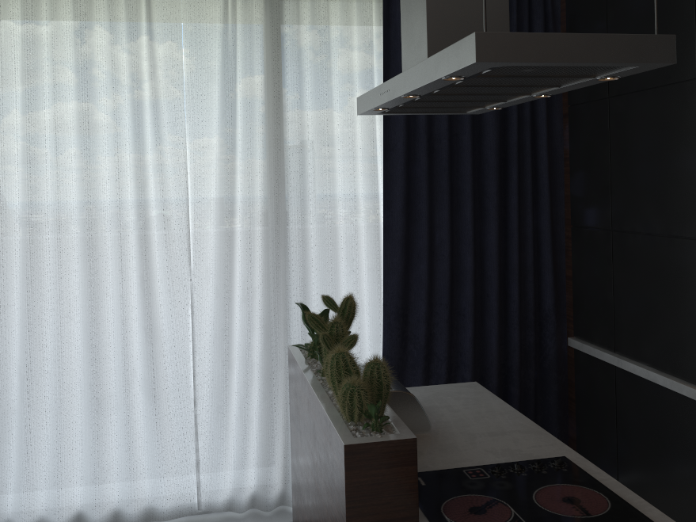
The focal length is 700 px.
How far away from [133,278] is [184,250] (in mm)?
269

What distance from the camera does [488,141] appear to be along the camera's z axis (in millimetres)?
3447

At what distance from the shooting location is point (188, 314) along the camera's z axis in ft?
10.8

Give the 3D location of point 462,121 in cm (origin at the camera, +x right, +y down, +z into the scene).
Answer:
(57, -69, 343)

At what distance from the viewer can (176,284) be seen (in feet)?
10.7

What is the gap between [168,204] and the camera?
127 inches

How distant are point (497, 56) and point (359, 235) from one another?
213cm

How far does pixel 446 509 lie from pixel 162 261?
194 cm

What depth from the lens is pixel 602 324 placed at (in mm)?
3337

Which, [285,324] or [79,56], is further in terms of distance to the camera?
[285,324]

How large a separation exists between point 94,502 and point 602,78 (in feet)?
9.35

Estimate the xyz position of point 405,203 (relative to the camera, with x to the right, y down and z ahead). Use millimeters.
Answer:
(276, -277, 3387)

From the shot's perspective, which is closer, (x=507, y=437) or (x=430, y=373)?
(x=507, y=437)

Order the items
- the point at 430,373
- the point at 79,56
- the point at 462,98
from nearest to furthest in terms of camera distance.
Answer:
the point at 462,98 < the point at 79,56 < the point at 430,373

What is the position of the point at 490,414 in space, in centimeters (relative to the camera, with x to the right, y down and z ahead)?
(49, 52, 248)

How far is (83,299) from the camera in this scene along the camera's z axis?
3.21m

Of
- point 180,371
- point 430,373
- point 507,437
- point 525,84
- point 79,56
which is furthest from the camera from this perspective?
point 430,373

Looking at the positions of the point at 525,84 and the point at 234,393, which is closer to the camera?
the point at 525,84

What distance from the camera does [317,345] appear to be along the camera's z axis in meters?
2.46

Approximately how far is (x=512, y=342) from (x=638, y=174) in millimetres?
1065

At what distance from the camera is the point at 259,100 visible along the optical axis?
10.9 feet

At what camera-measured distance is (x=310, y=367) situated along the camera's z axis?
235 cm

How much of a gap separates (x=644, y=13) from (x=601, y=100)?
1.51 feet
